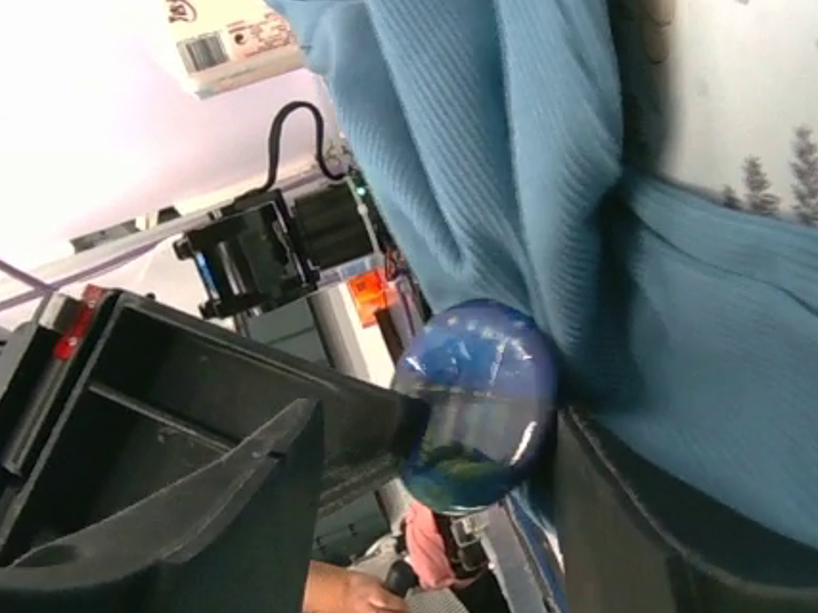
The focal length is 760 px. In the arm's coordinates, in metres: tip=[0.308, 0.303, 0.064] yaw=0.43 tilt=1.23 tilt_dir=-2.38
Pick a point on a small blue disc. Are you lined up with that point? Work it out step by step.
Small blue disc: pixel (483, 364)
Spot straight below the gripper: (501, 388)
Gap right in the picture ≈ -0.005 m
Gap up in the picture ≈ 0.000 m
Picture right, in the arm's axes = (cos(yaw), sin(yaw)) = (cos(0.43), sin(0.43)) = (0.909, 0.417)
Picture up, in the arm's axes = (-sin(yaw), cos(yaw)) = (-0.417, 0.909)
Move = gap right × picture right + gap up × picture up = -0.005 × (0.909, 0.417) + 0.000 × (-0.417, 0.909) = (-0.005, -0.002) m
Goal = tip + move = (0.308, 0.303) + (-0.005, -0.002) = (0.303, 0.301) m
Length of the move = √((-0.005)² + (-0.002)²) = 0.005 m
Lined up (within 0.02 m)? 0.005 < 0.02, so yes
